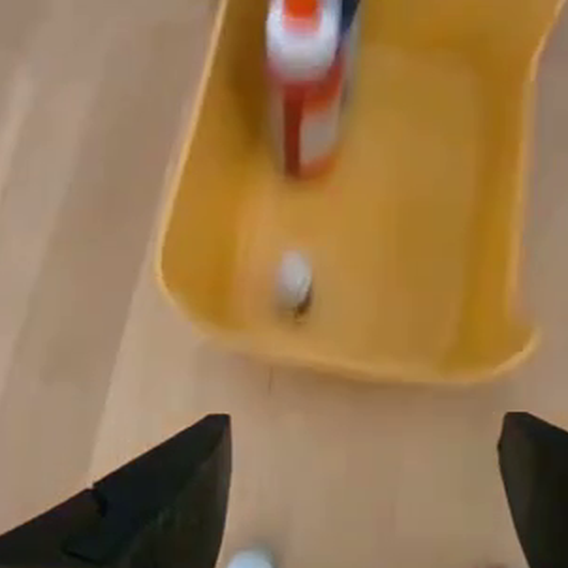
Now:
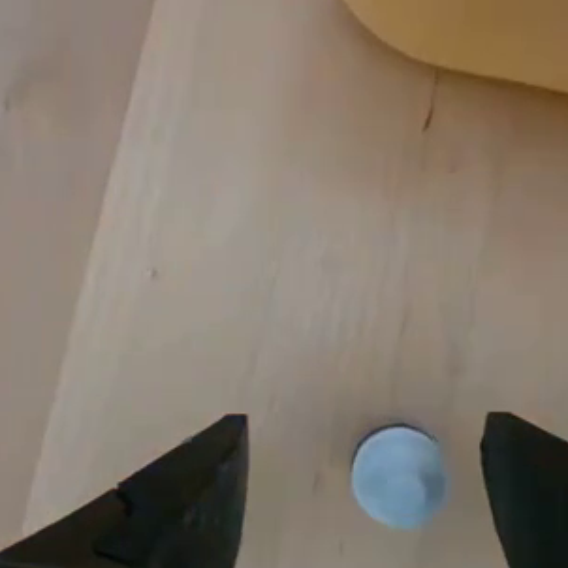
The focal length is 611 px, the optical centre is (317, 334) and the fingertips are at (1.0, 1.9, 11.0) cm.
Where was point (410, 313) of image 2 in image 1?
[262, 493]
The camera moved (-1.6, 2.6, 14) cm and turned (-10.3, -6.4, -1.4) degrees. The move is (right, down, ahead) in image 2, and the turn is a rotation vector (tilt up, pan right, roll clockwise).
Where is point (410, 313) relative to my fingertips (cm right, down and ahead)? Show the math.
Match in image 1: (262, 493)
Lens distortion: small
With the camera's turn undone = (262, 493) rotated by (10.3, 6.4, 1.4) degrees = (329, 379)
Parallax in x = 329 − 410 = -81 px
Pixels from centre = 329 − 317 = 12 px
Depth = (focal length × move right − pixels from centre × move ahead) ÷ parallax = (611 × (-1.6) − 12 × 14) ÷ (-81) = (-977.6 − 168) ÷ (-81) = -1145.6 ÷ (-81) = 14.1 cm
Right of the camera = (x − centre x) × depth ÷ focal length = (410 − 317) × 14.1 ÷ 611 = 2.1 cm
Down from the camera = (y − centre y) × depth ÷ focal length = (313 − 334) × 14.1 ÷ 611 = -0.5 cm
From the fingertips = (right, down, depth) − fingertips = (2.1, -0.5, 14.1) − (1.0, 1.9, 11.0) = (1.1, -2.4, 3.1) cm
Between the fingers? no
